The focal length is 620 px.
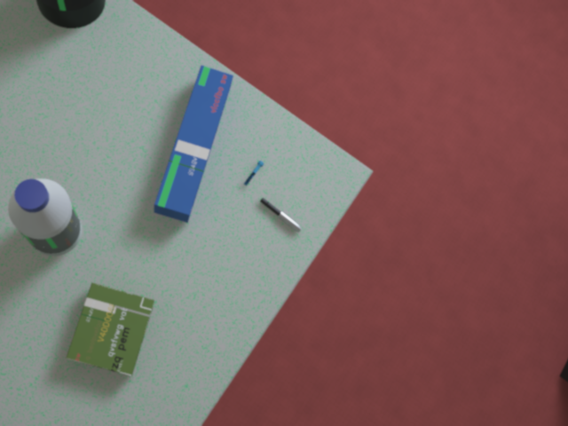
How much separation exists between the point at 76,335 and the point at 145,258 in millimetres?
119

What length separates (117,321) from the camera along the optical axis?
0.681 meters

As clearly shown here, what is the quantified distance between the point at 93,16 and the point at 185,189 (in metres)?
0.268

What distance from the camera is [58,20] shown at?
0.774 metres

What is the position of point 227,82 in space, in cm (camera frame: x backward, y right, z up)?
(-77.2, -7.1, 16.3)

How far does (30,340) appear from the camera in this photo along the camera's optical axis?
2.228 feet

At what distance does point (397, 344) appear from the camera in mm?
1586

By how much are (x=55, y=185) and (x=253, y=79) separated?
1.149 metres

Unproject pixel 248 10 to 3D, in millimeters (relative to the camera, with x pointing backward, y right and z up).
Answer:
(-1762, -103, 581)

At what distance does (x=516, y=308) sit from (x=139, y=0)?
52.31 inches

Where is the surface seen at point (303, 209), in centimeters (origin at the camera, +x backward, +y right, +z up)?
(-78.5, 2.5, 0.4)

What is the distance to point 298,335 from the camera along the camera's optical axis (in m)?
1.542

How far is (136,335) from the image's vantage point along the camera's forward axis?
0.681 m

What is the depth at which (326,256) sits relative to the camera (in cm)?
161.2

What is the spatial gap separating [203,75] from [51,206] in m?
0.269

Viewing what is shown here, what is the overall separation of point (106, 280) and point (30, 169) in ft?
0.542

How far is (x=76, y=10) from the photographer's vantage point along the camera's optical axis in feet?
2.475

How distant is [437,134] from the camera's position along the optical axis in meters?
1.774
